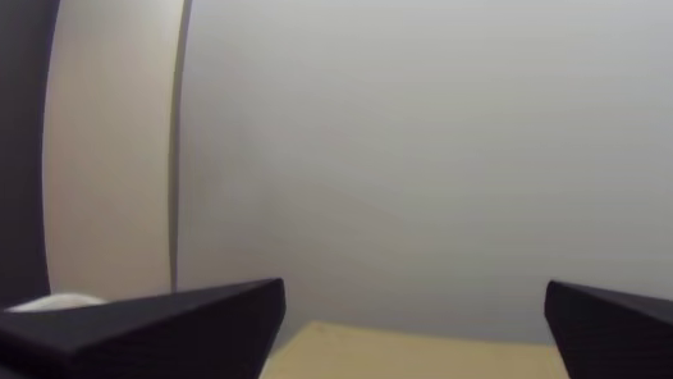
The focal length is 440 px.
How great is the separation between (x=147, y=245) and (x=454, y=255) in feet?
2.04

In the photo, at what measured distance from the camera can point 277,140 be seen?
2.421 ft

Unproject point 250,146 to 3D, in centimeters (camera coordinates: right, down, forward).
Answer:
(-15.2, -7.3, 75.9)

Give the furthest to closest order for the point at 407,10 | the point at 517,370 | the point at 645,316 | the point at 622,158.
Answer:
the point at 407,10, the point at 622,158, the point at 517,370, the point at 645,316

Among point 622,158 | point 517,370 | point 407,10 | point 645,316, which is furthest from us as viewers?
point 407,10

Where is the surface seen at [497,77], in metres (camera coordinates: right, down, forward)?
(0.233, -0.166, 0.605)

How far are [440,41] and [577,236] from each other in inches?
14.28

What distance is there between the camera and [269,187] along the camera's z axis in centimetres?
75.0

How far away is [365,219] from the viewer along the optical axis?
0.69 meters

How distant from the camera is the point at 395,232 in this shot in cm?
67.7

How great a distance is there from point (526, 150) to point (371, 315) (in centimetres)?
35.8

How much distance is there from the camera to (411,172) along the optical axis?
2.171ft

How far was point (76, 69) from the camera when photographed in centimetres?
94.4

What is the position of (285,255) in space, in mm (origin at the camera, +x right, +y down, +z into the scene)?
(-88, 112, 747)

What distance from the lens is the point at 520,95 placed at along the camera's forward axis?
1.957ft

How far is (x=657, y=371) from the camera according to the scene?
0.179ft

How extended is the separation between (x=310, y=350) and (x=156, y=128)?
22.54 inches

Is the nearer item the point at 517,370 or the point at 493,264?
the point at 517,370

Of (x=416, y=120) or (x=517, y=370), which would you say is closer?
(x=517, y=370)

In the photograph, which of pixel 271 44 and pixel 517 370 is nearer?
pixel 517 370

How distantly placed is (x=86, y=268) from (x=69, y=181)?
215 millimetres

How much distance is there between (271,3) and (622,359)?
772 millimetres

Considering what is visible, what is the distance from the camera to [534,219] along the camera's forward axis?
0.60 m
